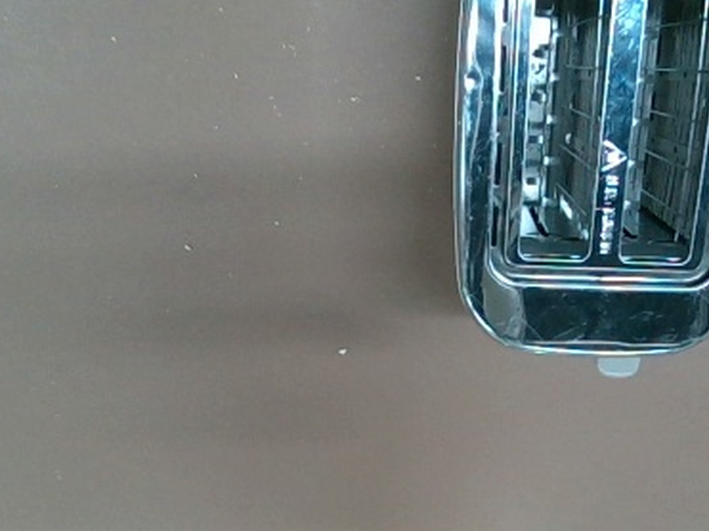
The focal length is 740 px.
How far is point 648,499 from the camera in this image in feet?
1.94

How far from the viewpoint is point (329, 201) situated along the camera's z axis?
22.27 inches

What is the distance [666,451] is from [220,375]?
0.37 meters

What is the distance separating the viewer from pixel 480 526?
619 mm

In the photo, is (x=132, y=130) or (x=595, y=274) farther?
(x=132, y=130)

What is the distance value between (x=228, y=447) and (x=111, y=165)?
0.805 feet

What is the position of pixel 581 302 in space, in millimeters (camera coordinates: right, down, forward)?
(119, 20, 379)

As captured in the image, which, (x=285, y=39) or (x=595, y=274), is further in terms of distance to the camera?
(x=285, y=39)

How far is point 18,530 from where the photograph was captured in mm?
681

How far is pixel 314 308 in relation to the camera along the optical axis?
1.931 feet

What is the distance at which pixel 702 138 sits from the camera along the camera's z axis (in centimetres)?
35.8

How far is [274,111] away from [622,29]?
0.28 metres

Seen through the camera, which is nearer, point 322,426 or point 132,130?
point 132,130

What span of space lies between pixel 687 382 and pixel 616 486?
0.11 metres

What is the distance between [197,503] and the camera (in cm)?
64.9

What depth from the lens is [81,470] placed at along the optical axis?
65.5cm

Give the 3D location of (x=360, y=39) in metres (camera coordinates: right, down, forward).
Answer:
(0.005, -0.157, 0.533)
